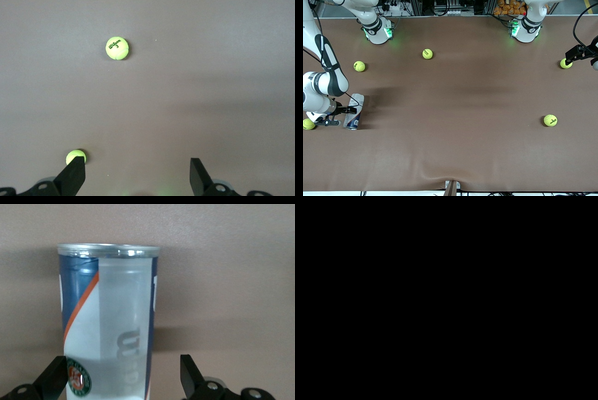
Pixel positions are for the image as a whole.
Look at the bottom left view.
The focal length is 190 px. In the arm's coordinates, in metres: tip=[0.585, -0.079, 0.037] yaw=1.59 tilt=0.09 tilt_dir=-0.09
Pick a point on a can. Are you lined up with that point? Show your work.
Can: at (108, 318)
Going straight down, the gripper lands at: (123, 358)
Offset right in the picture ≈ -0.008 m
Offset up in the picture ≈ 0.047 m
Picture right, in the arm's axes = (cos(yaw), sin(yaw)) = (cos(1.59), sin(1.59)) = (-0.019, 1.000)
Picture up, in the arm's axes = (-sin(yaw), cos(yaw)) = (-1.000, -0.019)
Move = offset right × picture right + offset up × picture up = -0.008 × (-0.019, 1.000) + 0.047 × (-1.000, -0.019) = (-0.047, -0.009) m
Target = tip + move = (0.585, -0.079) + (-0.047, -0.009) = (0.538, -0.088) m
Length of the move = √((-0.047)² + (-0.009)²) = 0.048 m
Lined up (within 0.02 m)? 0.048 ≥ 0.02, so no
